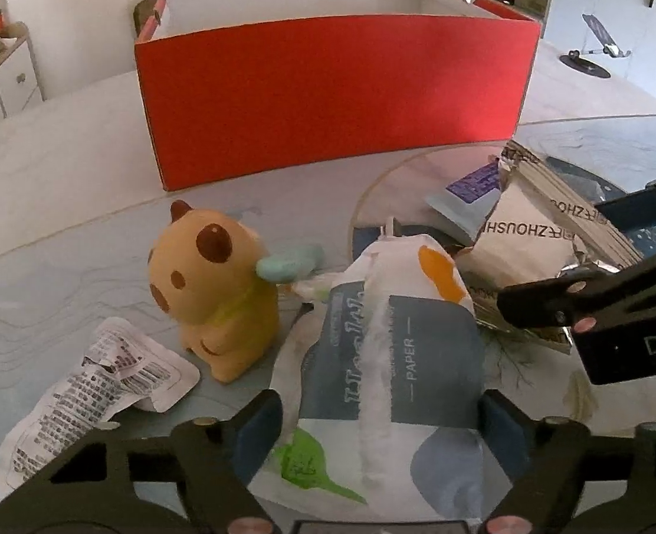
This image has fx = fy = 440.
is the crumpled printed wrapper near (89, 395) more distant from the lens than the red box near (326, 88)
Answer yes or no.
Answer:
No
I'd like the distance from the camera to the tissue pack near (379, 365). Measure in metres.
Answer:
0.132 metres
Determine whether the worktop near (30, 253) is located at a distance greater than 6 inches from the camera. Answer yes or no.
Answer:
Yes
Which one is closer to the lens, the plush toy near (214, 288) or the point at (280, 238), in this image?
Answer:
The plush toy near (214, 288)
